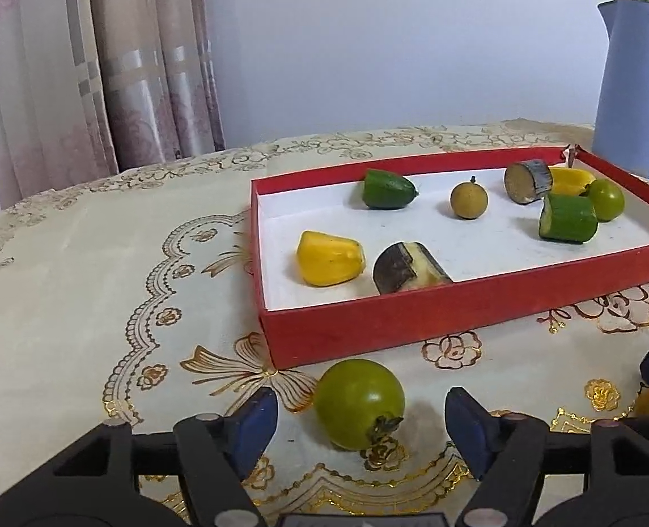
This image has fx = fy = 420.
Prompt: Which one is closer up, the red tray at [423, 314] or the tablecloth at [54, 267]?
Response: The red tray

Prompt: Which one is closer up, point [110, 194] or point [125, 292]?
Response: Point [125, 292]

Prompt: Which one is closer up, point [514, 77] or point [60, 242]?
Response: Point [60, 242]

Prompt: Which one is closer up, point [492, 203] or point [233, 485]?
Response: Point [233, 485]

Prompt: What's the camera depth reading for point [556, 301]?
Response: Approx. 20.9 cm

